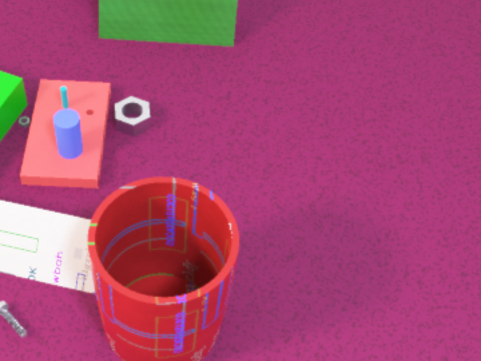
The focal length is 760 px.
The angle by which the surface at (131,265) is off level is 86 deg.
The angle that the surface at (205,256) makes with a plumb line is 3 deg.
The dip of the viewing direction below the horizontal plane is 52 deg.
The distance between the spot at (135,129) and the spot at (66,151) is 0.073 meters.
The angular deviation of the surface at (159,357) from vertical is 4 deg.
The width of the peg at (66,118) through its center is 0.023 meters.
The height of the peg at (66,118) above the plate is 0.042 meters.
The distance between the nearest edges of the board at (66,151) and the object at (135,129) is 0.008 meters.
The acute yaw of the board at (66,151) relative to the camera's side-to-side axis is 89 deg.
